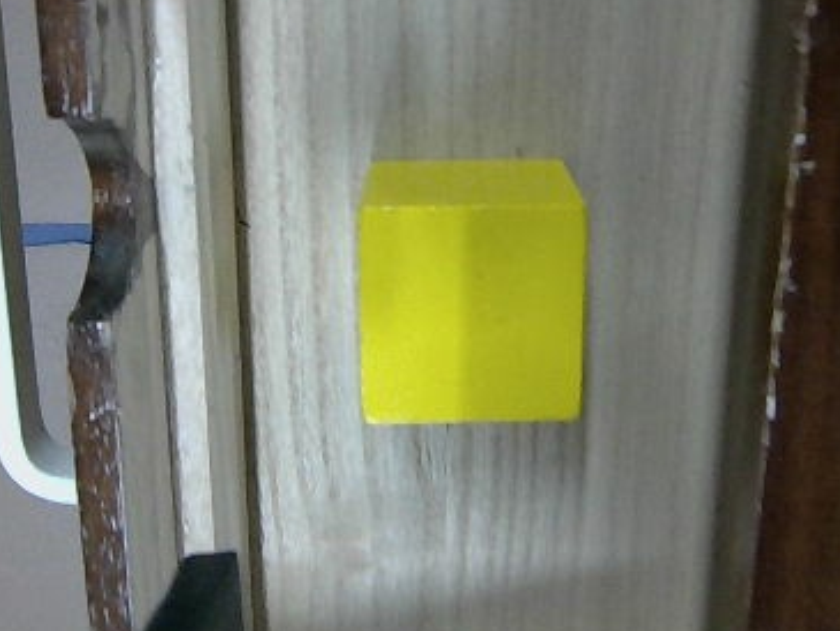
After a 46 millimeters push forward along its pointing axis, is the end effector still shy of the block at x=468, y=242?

yep

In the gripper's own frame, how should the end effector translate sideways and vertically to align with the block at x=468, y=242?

1.5 centimeters left and 3.8 centimeters up

